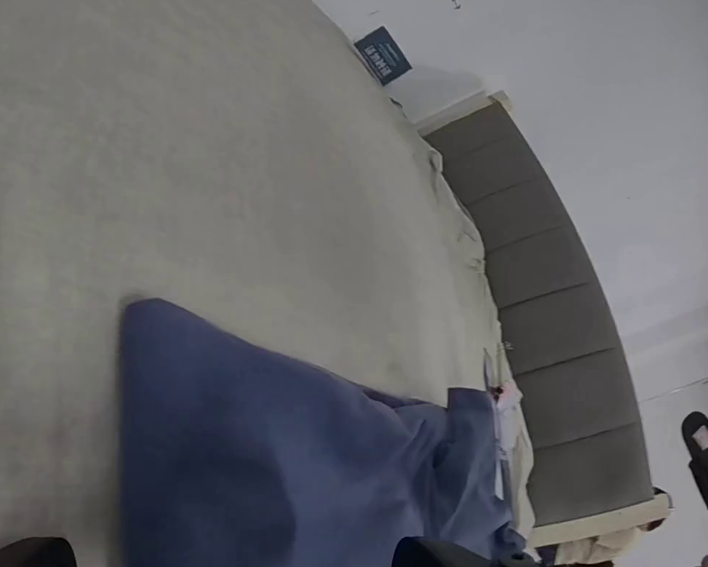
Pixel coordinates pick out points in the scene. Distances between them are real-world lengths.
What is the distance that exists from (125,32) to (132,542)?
227 mm

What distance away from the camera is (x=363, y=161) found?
461 millimetres

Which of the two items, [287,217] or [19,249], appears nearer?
[19,249]

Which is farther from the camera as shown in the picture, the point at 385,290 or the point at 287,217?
the point at 385,290

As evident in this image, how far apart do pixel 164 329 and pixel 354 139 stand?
15.57 inches

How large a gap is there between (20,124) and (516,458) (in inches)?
34.77

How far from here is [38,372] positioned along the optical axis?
80 mm

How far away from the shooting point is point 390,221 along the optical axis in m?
0.47

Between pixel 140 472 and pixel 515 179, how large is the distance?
1.15m

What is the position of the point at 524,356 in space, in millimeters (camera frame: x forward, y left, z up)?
(887, -388, -146)

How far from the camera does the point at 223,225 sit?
179 millimetres

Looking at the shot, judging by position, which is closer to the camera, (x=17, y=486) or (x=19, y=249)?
(x=17, y=486)

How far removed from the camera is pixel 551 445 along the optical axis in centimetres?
78.1

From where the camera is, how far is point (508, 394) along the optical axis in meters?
0.75

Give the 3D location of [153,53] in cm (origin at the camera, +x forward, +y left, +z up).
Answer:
(18.1, 9.5, 12.7)

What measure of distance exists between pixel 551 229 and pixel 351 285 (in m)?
0.86

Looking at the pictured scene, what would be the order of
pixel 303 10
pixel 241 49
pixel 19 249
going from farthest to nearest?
pixel 303 10 > pixel 241 49 > pixel 19 249

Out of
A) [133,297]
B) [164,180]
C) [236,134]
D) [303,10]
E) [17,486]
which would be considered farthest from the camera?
[303,10]

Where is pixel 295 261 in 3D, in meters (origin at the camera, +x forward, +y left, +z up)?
(0.229, 0.032, 0.012)

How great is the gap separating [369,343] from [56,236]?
22.0 cm

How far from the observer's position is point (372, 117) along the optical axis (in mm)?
654

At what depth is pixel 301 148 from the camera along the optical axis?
0.31 meters

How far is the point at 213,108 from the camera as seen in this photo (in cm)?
21.2
